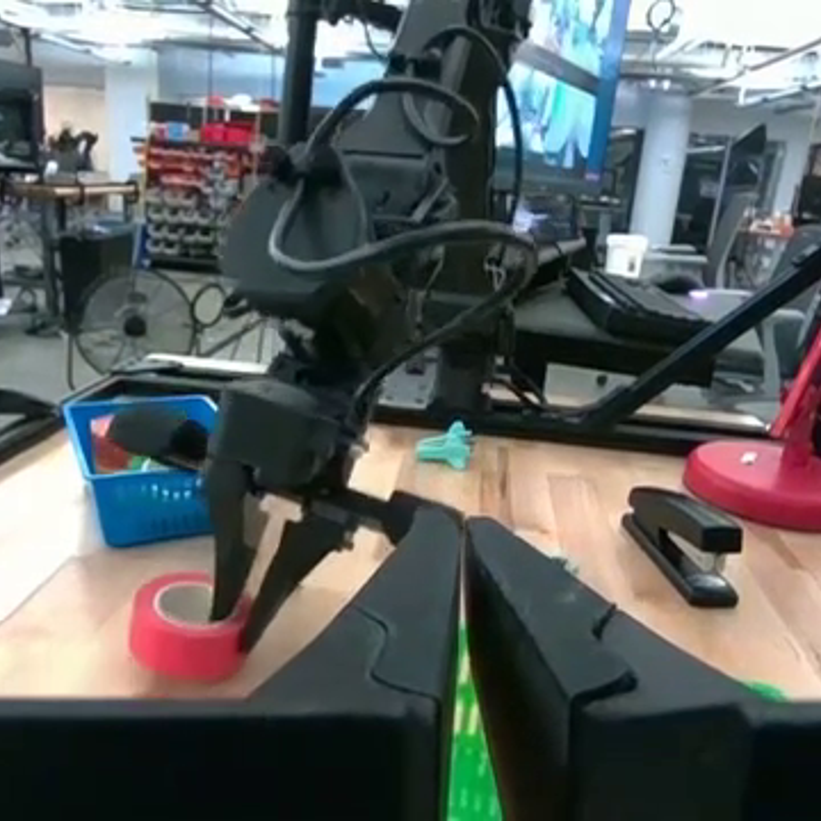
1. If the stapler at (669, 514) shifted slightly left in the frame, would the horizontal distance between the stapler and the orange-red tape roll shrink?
yes
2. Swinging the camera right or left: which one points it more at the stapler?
right
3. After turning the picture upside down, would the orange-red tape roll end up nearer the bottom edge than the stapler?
no
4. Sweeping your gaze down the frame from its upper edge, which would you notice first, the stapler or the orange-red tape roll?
the stapler
